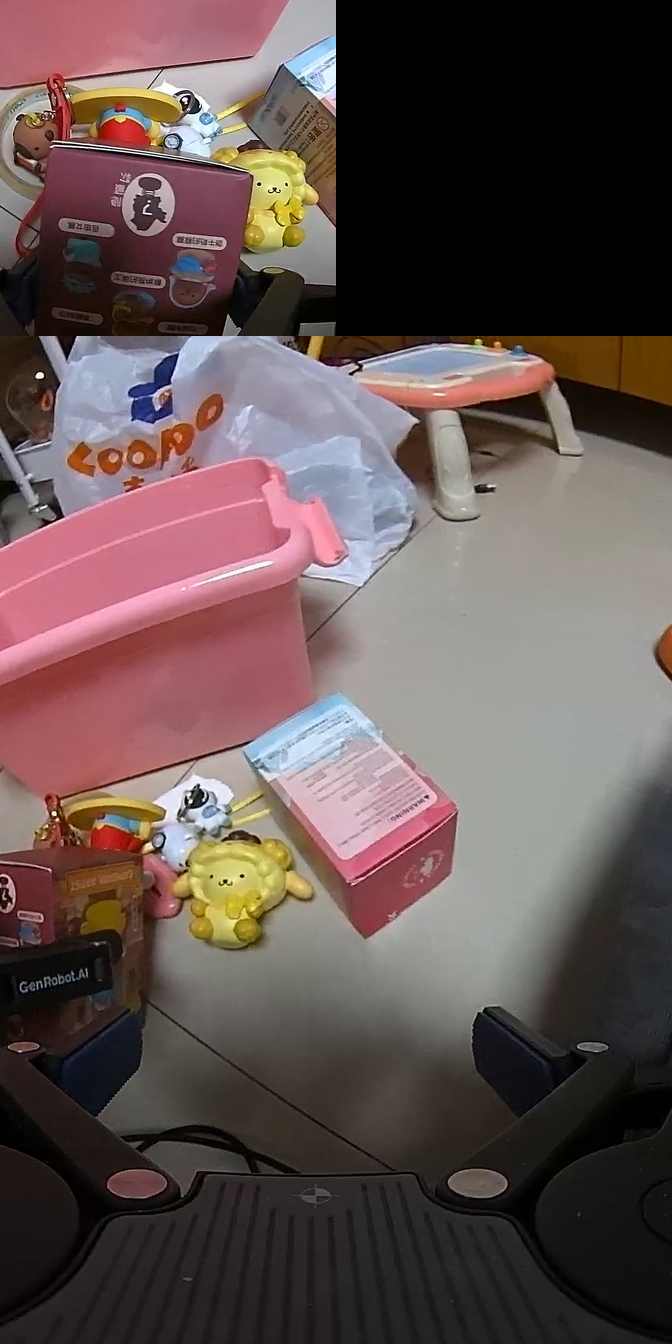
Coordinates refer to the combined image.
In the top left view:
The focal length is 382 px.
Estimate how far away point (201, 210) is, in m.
0.109
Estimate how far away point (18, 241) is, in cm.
21.5
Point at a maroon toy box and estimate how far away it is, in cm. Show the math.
Pixel: (142, 249)
Edge pixels: (38, 247), (236, 271)
Size in pixels = sqrt((236 - 38)^2 + (271 - 247)^2) = 199 px
Actual size ≈ 6.0 cm
Distance = focal length * actual size / size in pixels = 382 * 6.0 / 199 = 11.5 cm
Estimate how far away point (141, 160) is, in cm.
10.8
